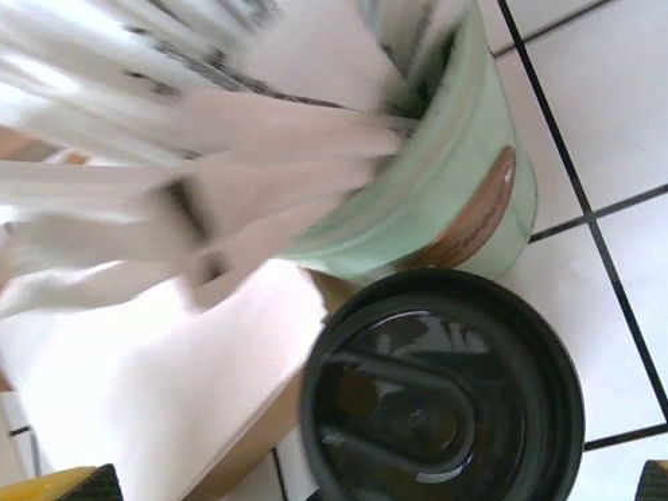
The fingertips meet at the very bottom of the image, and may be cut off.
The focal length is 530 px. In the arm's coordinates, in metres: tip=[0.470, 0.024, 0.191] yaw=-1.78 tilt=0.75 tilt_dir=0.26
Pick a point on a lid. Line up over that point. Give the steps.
Lid: at (443, 411)
Going straight down, the gripper lands at: (459, 457)
Error right in the image ≈ -0.004 m
Error up in the image ≈ 0.013 m
Image right, in the arm's axes = (cos(yaw), sin(yaw)) = (cos(-1.78), sin(-1.78)) = (-0.208, -0.978)
Image up, in the arm's axes = (-sin(yaw), cos(yaw)) = (0.978, -0.208)
Move = error right · image right + error up · image up = -0.004 · (-0.208, -0.978) + 0.013 · (0.978, -0.208) = (0.014, 0.001) m
Goal = tip + move = (0.470, 0.024) + (0.014, 0.001) = (0.484, 0.025) m
Length of the move = √(0.014² + 0.001²) = 0.014 m
Lined up to begin with (within 0.02 m)? 0.014 < 0.02, so yes
